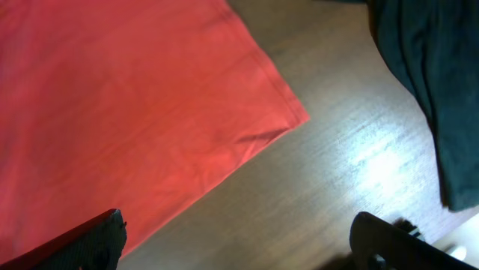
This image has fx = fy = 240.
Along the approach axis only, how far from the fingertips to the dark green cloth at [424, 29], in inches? Approximately 10.9 inches
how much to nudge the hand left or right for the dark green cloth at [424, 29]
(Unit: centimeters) Right: 24.6 centimeters
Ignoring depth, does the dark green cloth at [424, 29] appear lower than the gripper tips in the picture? No
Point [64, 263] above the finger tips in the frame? No
